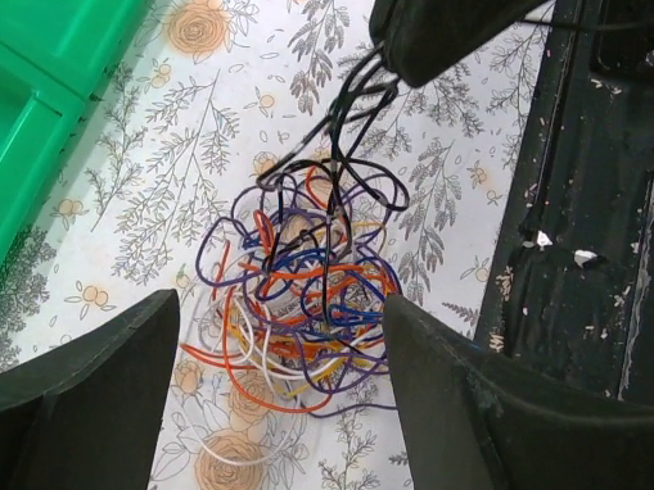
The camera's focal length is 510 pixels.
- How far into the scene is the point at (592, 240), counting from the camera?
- 32.7 cm.
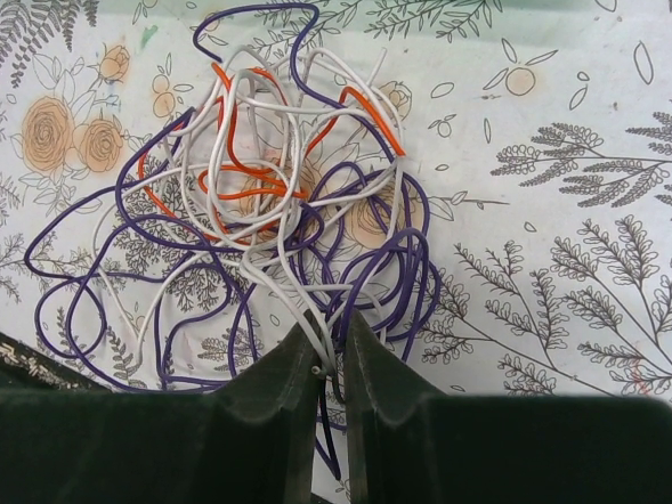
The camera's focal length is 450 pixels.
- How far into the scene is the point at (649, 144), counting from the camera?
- 13.5 cm.
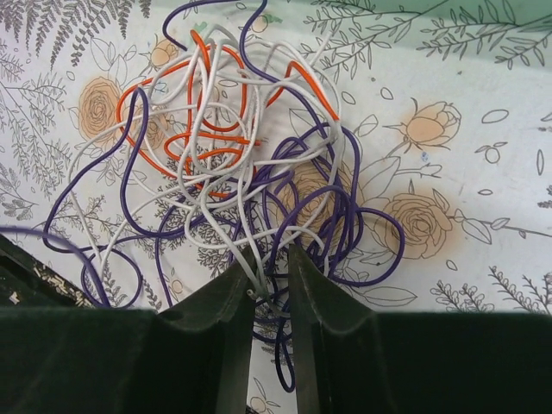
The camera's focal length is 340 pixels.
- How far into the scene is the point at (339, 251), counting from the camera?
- 14.4 cm.
